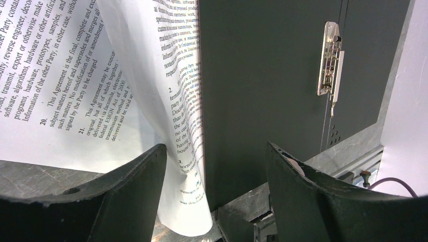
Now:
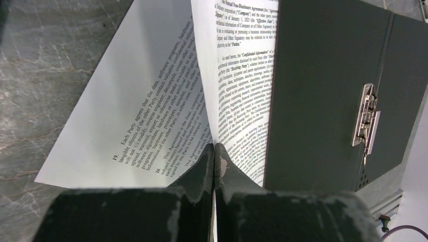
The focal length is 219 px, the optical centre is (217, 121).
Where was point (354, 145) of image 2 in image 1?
[319, 94]
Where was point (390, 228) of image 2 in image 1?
[371, 183]
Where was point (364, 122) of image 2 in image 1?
[329, 68]
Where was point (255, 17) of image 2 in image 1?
out of view
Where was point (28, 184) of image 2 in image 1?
out of view
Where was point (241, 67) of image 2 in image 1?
out of view
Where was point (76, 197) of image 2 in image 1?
on the gripper
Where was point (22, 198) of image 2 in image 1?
out of view
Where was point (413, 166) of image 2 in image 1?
[392, 120]
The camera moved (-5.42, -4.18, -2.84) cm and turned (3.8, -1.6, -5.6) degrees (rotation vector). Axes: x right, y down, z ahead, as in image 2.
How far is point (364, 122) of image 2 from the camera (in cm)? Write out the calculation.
Match in image 1: (329, 68)
Lens distortion: small
Without the rotation = (329, 68) rotated by (-3.8, 1.6, 5.6) degrees = (339, 94)
Disparity in y = 94 - 122 = -28 px
Pixels from centre = 94 - 121 = -27 px
Depth = (focal length * move down - pixels from centre * move ahead) / disparity = (219 * (-4.18) - (-27) * (-2.84)) / (-28) = (-915.42 - 76.68) / (-28) = -992.1 / (-28) = 35.4 cm
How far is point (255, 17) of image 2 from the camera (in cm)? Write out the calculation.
Match in image 1: out of view, so can't triangulate
Estimated depth ≈ 17.7 cm
